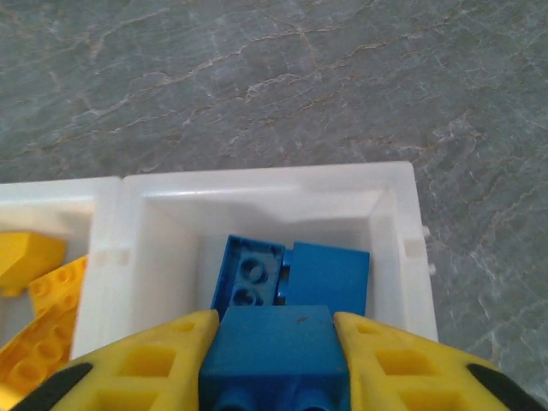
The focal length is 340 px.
How big is the depth gap between the spot at pixel column 278, row 83 and the spot at pixel column 461, row 289, in centimetres?
Answer:
5.4 cm
Say the depth of the spot at pixel column 170, row 84. I need it in centimetres.
Answer:
25.2 cm
Give the depth of the spot at pixel column 221, row 128 relative to the camera. I need it in centimetres.
Answer:
23.7 cm
What's the camera's distance to the spot at pixel column 459, row 137, in centimetres?
Answer:
21.8 cm
